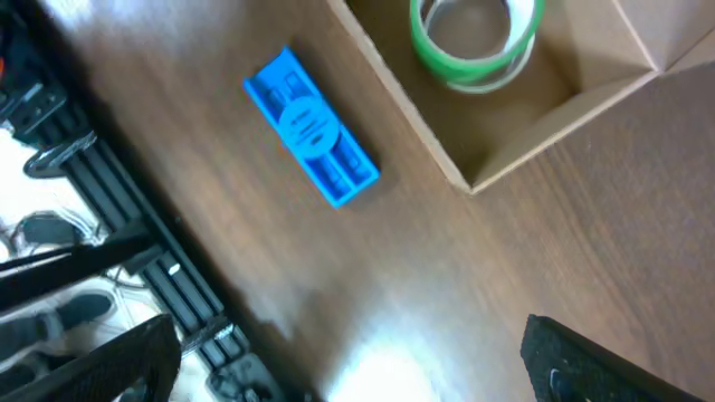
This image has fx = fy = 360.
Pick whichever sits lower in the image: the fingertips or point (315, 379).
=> In the image, point (315, 379) appears lower than the fingertips.
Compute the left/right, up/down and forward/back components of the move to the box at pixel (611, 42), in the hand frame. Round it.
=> Should be 17 cm to the right, 7 cm up and 19 cm forward.
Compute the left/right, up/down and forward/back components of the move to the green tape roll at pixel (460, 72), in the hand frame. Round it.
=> Should be 8 cm to the right, 4 cm up and 24 cm forward.
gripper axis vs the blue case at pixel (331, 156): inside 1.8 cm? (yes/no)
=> No.
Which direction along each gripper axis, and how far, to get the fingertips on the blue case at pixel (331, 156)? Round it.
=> In gripper coordinates, the offset from the fingertips to the blue case at pixel (331, 156) is 2 cm to the left, 3 cm down and 24 cm forward.
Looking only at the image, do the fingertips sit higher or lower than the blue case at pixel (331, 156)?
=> In the image, the fingertips appear lower than the blue case at pixel (331, 156).
